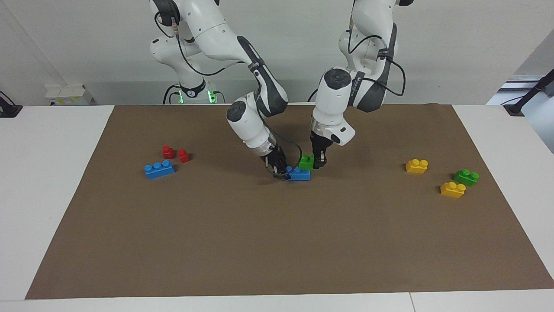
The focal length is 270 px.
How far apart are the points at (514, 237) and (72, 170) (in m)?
1.610
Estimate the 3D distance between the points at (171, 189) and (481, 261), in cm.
107.4
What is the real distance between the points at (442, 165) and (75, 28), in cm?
205.2
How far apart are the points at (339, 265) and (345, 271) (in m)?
0.024
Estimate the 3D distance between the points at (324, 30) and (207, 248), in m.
1.405
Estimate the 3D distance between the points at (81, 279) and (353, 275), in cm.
82.6
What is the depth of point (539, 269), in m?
0.847
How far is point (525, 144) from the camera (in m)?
1.148
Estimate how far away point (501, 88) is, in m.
2.029
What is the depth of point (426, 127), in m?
1.178
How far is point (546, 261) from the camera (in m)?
0.857
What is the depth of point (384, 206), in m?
0.952
